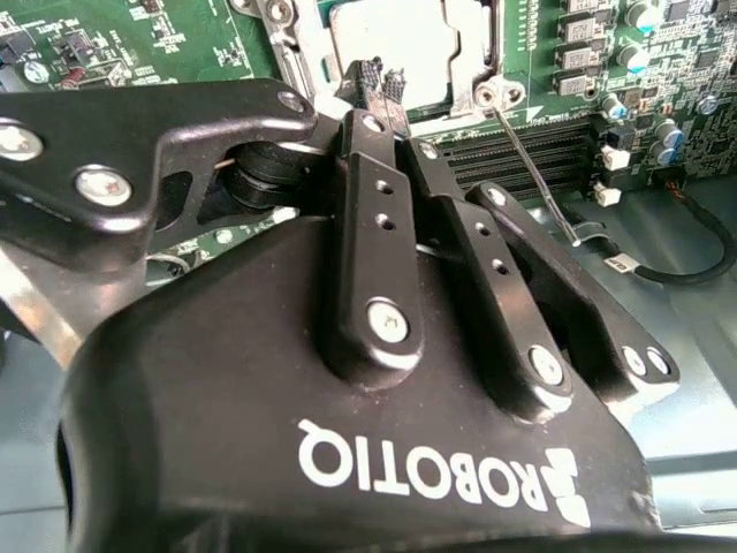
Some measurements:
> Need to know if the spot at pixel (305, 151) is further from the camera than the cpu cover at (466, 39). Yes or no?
no
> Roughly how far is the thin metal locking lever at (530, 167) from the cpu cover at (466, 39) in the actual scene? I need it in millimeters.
~50 millimeters
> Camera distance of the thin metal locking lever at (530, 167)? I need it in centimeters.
~16.2 centimeters
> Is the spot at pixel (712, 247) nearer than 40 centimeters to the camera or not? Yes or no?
yes
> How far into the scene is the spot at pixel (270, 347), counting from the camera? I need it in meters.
~0.067 meters
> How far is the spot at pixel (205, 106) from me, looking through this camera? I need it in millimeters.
~97 millimeters
